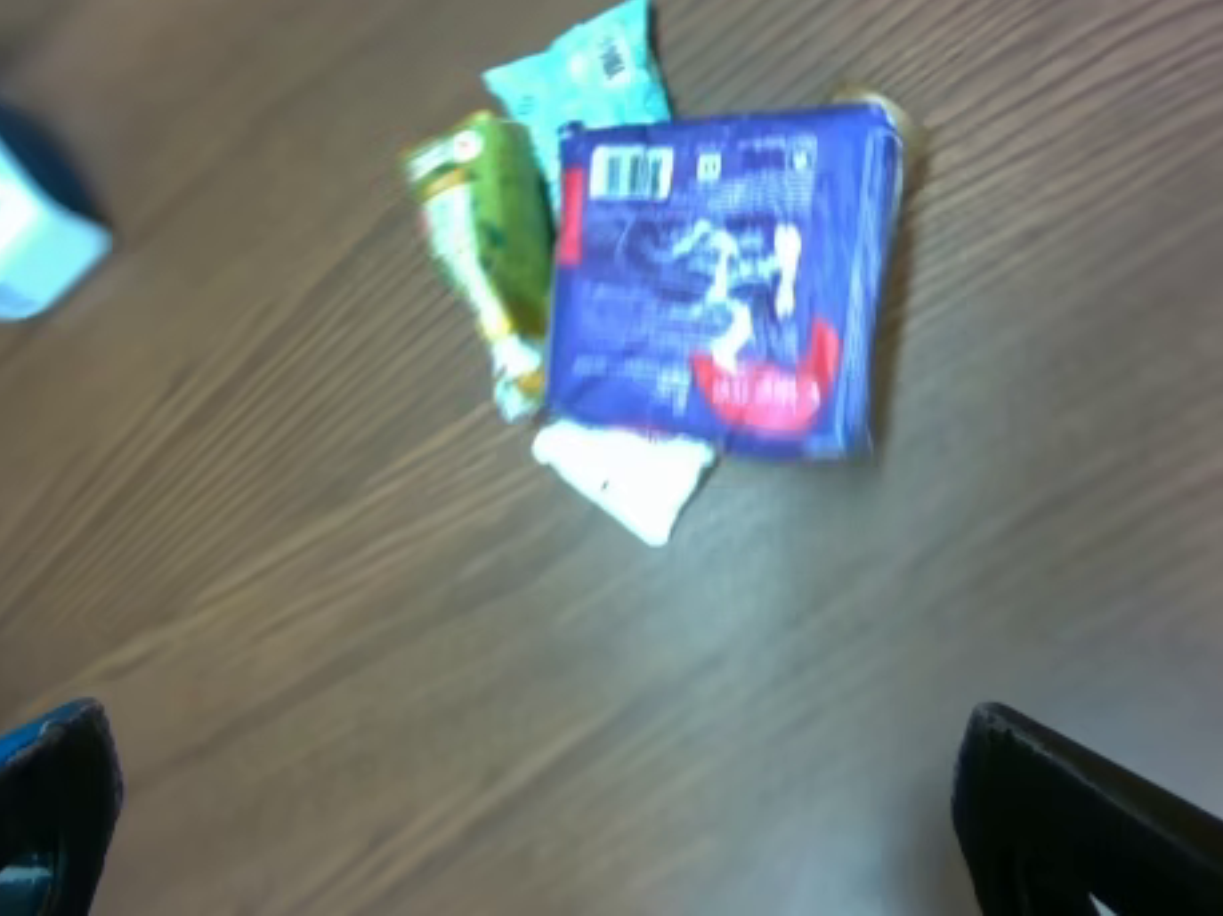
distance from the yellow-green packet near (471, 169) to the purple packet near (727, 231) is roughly 5.4 inches
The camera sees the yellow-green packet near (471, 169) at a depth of 15.8 inches.
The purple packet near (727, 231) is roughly 4.8 inches across.
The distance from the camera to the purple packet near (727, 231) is 12.5 inches.
